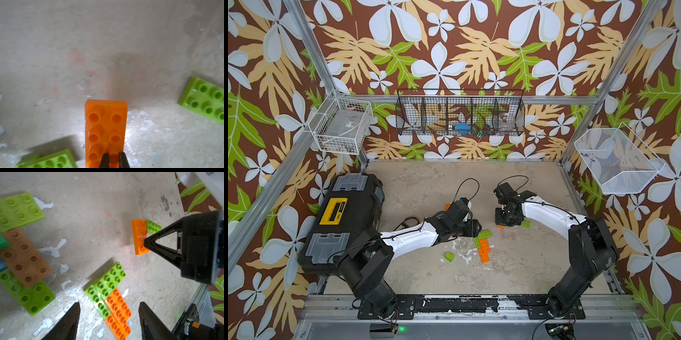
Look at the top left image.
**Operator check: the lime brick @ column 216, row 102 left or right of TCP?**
Right.

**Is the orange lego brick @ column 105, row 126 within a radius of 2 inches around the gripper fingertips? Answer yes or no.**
Yes.

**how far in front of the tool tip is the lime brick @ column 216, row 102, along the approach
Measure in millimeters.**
43 millimeters.

